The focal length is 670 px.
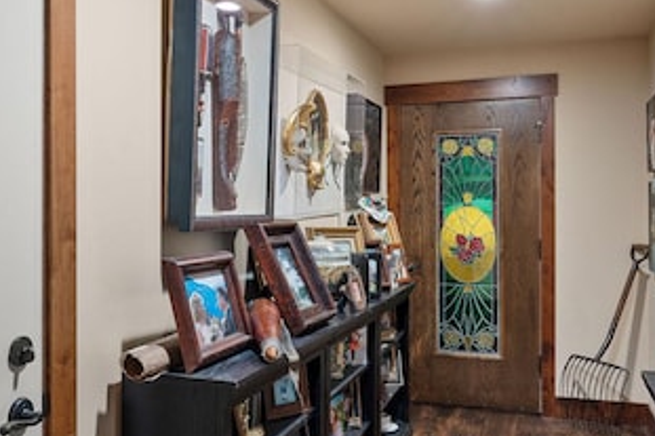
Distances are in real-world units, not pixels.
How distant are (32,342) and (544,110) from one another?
3684 mm

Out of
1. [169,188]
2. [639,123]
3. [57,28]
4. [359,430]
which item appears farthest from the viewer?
[639,123]

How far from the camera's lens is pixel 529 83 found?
4368 millimetres

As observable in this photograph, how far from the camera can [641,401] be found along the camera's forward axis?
4190 mm

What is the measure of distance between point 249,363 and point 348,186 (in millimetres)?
1915

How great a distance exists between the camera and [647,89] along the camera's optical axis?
4.17 metres

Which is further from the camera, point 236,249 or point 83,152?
point 236,249

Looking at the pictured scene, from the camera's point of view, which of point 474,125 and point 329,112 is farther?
point 474,125

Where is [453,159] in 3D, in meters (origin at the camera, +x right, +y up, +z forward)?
(0.84, 0.40, 4.53)

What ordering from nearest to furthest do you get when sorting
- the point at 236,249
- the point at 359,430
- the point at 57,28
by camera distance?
1. the point at 57,28
2. the point at 236,249
3. the point at 359,430

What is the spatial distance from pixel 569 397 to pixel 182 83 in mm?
3489

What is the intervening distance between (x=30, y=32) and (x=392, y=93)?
11.3ft

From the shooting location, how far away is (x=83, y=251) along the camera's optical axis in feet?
5.23

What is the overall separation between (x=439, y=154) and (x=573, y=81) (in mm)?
951

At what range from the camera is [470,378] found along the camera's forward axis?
14.9ft

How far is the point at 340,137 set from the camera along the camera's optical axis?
3.54 m

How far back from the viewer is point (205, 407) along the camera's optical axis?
1657 mm

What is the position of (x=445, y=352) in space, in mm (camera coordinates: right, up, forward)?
(787, -907, 4577)

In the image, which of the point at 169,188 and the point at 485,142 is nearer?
the point at 169,188

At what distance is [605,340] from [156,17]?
3.49 m

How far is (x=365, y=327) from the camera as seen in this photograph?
308 cm

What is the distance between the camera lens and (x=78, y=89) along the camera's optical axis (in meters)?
1.58

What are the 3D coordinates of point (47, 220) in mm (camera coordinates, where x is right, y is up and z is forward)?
(-624, -4, 1461)
